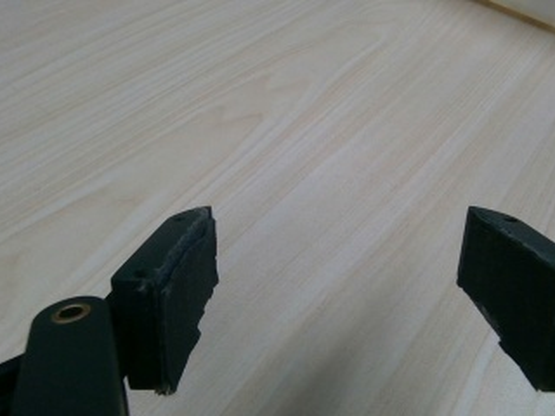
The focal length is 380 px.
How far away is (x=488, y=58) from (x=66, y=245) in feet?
0.89

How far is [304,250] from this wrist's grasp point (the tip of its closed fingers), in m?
0.05

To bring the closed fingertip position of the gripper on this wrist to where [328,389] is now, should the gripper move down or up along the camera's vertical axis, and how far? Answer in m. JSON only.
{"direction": "down", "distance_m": 0.057}

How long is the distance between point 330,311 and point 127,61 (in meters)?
0.20

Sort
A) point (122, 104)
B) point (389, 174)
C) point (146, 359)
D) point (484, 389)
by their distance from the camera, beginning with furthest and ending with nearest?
1. point (122, 104)
2. point (389, 174)
3. point (484, 389)
4. point (146, 359)

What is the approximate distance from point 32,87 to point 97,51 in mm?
46

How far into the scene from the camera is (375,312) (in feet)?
0.48

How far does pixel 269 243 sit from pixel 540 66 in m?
0.22

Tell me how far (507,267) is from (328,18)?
0.25m

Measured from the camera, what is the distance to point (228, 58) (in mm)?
245

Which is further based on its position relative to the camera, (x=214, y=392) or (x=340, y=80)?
(x=340, y=80)

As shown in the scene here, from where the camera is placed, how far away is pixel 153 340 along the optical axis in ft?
0.23

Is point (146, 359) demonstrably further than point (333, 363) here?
No

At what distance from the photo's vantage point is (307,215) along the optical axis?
0.17 metres

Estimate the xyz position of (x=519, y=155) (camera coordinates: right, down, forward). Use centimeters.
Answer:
(13.1, -2.9, 19.4)

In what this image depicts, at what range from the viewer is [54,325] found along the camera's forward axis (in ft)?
0.22

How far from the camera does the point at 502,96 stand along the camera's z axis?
0.22 metres

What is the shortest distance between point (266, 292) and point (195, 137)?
9.6 cm

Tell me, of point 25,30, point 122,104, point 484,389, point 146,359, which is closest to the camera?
point 146,359

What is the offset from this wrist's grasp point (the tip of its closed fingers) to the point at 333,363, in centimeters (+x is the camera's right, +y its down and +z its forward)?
(0.3, 5.0, 2.5)

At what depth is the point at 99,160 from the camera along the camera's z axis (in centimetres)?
19.6

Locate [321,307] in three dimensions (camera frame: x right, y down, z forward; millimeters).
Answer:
(18, 40, 150)

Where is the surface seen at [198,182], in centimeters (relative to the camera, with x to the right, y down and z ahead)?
(-3.8, -1.2, 18.7)

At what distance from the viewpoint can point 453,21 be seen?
27.0 cm

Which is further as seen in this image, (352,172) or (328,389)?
(352,172)

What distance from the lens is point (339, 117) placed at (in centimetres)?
21.3

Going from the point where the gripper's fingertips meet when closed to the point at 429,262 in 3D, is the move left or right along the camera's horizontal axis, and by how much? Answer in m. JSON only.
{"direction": "right", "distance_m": 0.048}
